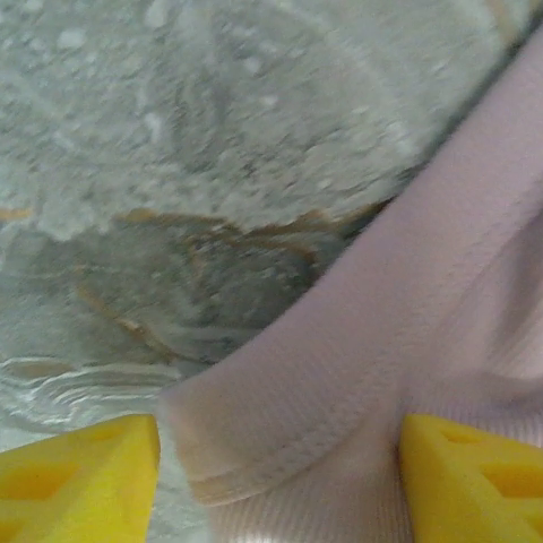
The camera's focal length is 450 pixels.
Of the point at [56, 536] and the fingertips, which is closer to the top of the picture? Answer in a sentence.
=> The fingertips are nearer the top of the picture than the point at [56, 536].
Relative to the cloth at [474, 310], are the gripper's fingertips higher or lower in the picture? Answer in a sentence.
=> In the picture, the gripper's fingertips appear lower than the cloth at [474, 310].
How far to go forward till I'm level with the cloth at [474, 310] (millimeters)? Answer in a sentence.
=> Measured along the approach axis, the fingertips are short of the cloth at [474, 310] by 14 millimeters.
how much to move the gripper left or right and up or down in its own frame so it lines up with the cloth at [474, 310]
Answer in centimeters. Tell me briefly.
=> You'd move 4.2 centimeters to the right and 2.3 centimeters up.
